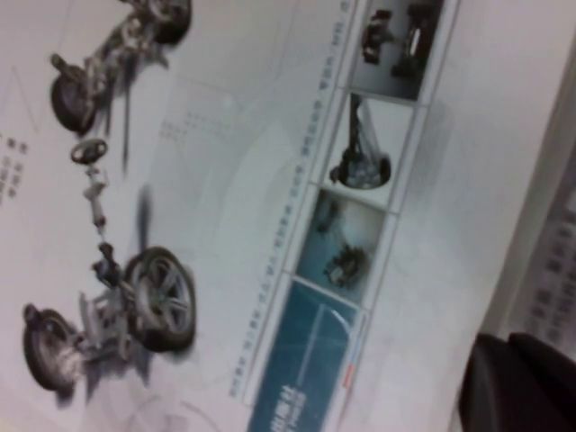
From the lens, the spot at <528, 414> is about 8.4 centimetres away.
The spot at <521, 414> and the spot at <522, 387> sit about 0.9 centimetres from each other.
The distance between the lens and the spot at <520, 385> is 9.2 centimetres.
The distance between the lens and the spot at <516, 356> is 10.3 centimetres.
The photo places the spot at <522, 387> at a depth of 9.1 centimetres.
